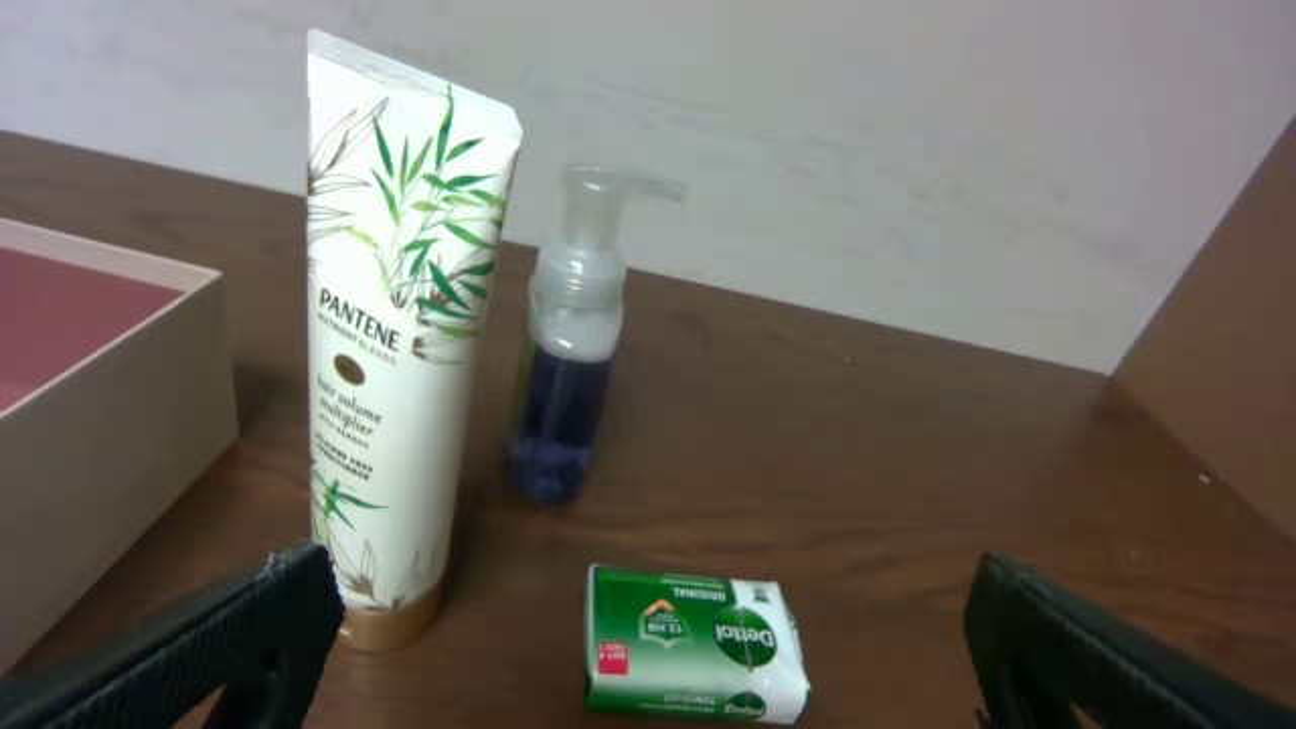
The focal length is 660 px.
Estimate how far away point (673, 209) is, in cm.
58.8
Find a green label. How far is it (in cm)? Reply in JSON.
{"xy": [744, 636], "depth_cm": 26.5}
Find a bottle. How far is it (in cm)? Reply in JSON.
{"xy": [578, 280], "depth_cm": 29.2}
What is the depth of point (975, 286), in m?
0.63
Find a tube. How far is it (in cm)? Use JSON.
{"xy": [416, 140], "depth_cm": 16.5}
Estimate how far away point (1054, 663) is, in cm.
7.4
